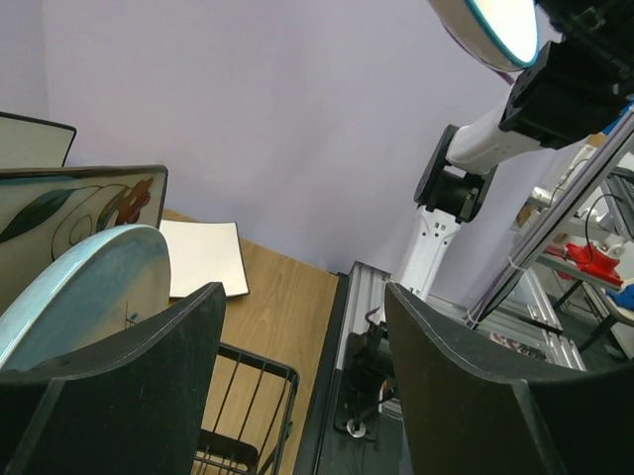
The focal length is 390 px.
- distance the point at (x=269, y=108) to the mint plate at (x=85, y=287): 628 millimetres.
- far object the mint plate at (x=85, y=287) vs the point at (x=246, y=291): The point at (x=246, y=291).
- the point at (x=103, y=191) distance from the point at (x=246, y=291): 509 millimetres.
